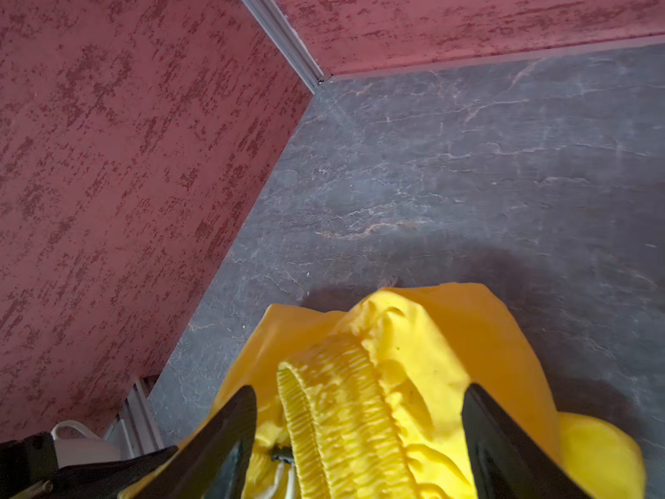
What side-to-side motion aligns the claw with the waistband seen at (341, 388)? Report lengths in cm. Roughly 0.7 centimeters to the left for the waistband seen at (341, 388).
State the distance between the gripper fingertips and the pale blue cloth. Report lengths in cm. I can't tell, because I don't see any pale blue cloth.
